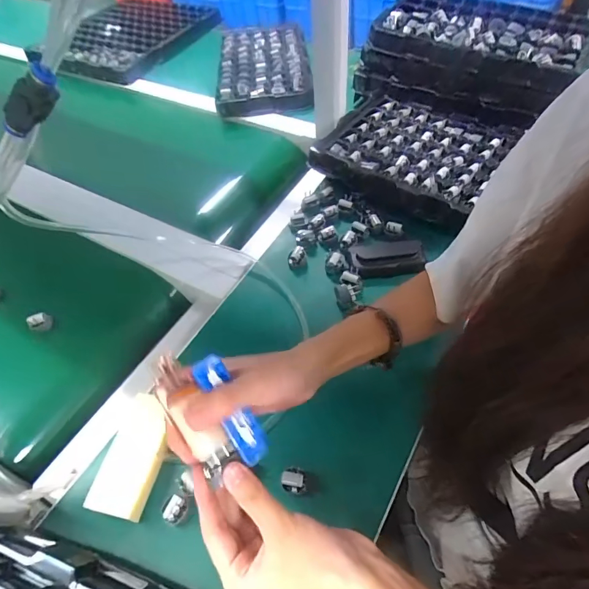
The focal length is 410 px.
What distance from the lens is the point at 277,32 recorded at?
1034mm

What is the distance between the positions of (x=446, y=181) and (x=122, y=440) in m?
0.553

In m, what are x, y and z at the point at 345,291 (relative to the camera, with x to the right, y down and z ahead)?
(0.067, -0.004, 0.540)

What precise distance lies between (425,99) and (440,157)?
0.545ft

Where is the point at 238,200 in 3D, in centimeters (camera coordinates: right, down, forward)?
(-11.1, -18.7, 82.3)

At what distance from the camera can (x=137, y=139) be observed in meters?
0.902

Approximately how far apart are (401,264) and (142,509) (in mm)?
422

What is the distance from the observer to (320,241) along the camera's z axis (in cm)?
62.0

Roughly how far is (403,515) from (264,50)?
0.976 m

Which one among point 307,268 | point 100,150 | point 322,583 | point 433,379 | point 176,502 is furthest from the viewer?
point 100,150

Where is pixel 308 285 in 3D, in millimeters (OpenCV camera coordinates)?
(20, -12, 575)

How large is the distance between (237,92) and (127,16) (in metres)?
0.590

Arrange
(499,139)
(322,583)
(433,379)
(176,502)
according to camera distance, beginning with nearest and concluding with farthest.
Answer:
1. (322,583)
2. (176,502)
3. (433,379)
4. (499,139)

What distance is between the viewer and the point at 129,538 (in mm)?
406

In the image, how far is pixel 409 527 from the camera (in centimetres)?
47.8

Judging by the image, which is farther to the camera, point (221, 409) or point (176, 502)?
point (176, 502)

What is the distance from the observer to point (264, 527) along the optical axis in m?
0.261

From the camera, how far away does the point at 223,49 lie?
102.8 centimetres

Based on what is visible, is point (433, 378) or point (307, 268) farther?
point (307, 268)

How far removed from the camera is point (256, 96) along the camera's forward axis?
85.1 cm

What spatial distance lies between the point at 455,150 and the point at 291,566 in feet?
2.018

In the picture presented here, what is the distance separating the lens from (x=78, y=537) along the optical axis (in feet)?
1.353

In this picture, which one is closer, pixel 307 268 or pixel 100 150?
pixel 307 268
